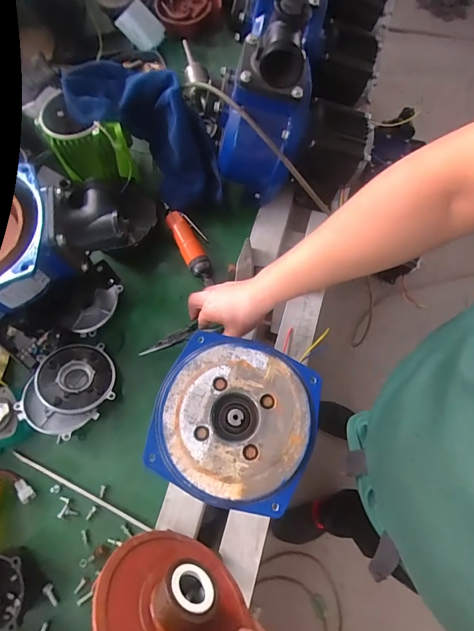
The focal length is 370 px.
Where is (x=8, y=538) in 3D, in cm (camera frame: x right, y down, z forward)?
(-34.8, 34.1, 56.5)

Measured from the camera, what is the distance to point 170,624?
0.798 ft

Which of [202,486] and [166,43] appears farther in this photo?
[166,43]

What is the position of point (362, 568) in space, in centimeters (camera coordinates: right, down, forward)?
(39.6, 79.7, 116.5)

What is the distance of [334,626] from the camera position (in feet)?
3.629

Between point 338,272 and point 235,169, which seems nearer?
point 338,272

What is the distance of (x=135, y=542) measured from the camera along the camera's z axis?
28.3 centimetres

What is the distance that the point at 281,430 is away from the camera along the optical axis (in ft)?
1.524

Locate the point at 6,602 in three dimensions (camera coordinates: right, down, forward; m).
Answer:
(-0.325, 0.405, 0.522)

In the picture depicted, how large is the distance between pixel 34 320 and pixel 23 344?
6.0cm

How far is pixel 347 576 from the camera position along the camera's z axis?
1168 millimetres

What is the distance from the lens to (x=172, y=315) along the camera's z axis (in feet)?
2.274

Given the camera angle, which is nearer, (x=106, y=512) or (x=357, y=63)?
(x=106, y=512)

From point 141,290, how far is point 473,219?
0.544 meters

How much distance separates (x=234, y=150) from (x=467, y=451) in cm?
56.8

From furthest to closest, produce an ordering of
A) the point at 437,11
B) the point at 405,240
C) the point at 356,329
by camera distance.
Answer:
the point at 437,11 > the point at 356,329 > the point at 405,240

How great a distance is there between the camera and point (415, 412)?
308mm

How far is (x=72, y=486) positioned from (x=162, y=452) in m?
0.236

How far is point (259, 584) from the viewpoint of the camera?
1.142m

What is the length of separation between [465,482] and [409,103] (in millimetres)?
2319

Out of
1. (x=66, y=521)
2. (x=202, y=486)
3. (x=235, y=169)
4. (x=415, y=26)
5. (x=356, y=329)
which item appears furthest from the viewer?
(x=415, y=26)

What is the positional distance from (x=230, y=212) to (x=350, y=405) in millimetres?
999

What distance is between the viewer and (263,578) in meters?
1.154
